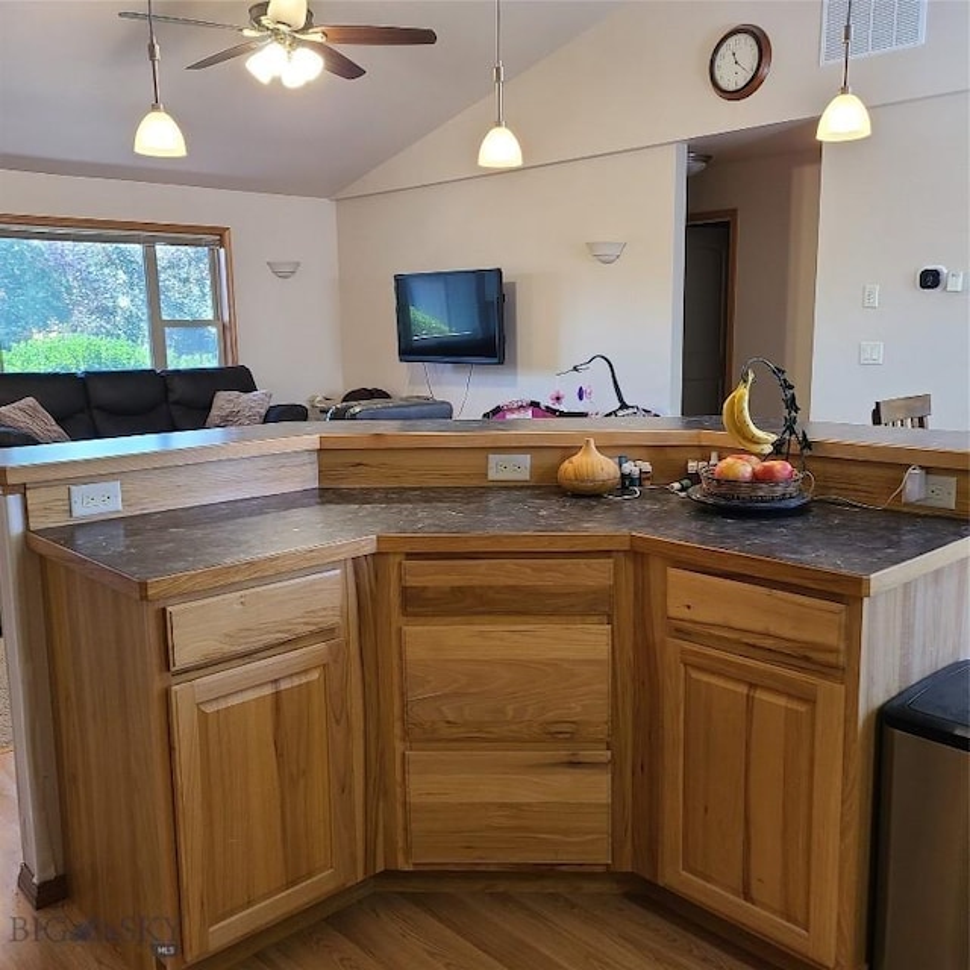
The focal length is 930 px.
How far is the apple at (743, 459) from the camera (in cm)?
212.9
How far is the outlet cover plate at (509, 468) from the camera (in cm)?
251.0
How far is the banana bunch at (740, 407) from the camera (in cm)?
222.5
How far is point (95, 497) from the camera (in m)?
2.09
